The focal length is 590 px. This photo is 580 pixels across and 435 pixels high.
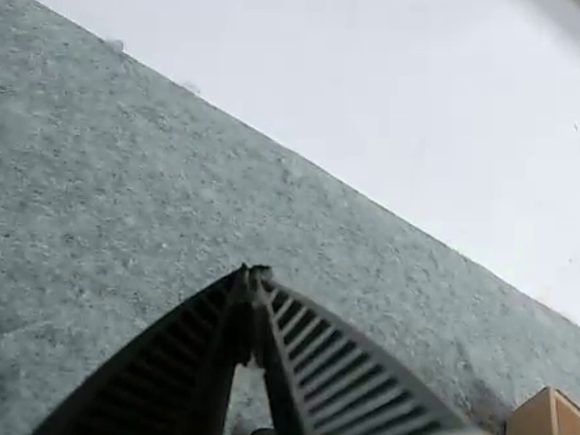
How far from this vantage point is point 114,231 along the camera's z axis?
0.978ft

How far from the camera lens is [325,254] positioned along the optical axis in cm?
40.9

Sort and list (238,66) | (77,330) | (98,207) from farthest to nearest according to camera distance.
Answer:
(238,66)
(98,207)
(77,330)

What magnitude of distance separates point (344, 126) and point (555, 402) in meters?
0.248

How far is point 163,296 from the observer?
0.288 meters

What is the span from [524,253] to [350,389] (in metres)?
0.517

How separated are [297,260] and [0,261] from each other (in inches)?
7.35

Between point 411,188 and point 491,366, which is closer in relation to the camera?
point 491,366

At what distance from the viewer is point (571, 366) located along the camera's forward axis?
21.28 inches

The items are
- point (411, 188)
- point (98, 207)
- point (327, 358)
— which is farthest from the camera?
point (411, 188)

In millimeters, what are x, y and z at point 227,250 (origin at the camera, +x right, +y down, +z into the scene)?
(-37, 19, 345)

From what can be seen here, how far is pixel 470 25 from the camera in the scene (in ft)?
1.427

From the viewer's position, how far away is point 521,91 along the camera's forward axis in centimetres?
46.5

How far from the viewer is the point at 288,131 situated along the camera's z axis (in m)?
0.479

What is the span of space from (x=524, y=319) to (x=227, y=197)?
32.3 centimetres

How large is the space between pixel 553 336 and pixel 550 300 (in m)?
0.052

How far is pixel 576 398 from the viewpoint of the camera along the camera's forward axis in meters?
0.500

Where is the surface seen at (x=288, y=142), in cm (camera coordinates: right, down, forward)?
(-0.1, -6.2, 48.4)

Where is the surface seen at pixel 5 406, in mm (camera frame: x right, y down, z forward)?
(-98, 65, 206)

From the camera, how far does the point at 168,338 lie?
10.7 cm

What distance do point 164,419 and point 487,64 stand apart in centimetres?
42.7

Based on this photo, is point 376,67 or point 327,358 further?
point 376,67
